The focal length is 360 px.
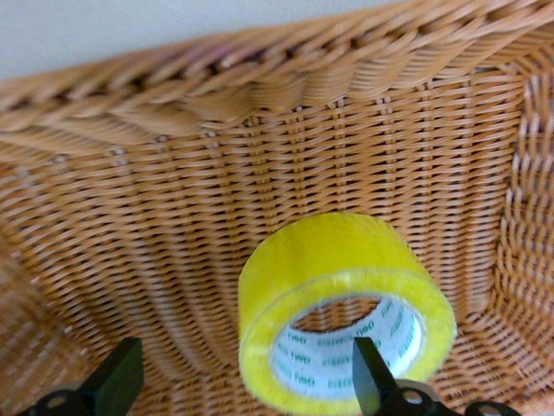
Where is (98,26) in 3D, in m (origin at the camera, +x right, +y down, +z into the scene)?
(-0.074, -0.076, 0.148)

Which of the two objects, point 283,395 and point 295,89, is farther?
point 283,395

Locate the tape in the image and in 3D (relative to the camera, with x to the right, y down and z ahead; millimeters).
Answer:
[334, 262], at (26, 25, 165)

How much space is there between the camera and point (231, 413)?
0.24m

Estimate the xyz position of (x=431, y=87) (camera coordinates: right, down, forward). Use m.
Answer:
(0.074, -0.058, 0.172)

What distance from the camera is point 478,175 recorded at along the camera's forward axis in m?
0.20

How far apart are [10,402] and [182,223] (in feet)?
0.42

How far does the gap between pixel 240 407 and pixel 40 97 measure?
21.8cm

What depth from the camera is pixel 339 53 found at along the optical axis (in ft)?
0.35

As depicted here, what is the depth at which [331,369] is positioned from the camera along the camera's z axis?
0.719 ft

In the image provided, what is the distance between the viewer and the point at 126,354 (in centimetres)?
13.4

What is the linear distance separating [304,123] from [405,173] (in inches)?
2.49

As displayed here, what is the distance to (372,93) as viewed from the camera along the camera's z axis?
164mm

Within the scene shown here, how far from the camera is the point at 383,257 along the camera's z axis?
0.552 ft

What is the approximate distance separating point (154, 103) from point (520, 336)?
0.861 ft

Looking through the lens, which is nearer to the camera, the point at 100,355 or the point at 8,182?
the point at 8,182

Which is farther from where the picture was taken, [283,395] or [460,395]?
[460,395]

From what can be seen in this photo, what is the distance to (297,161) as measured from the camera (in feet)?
0.60
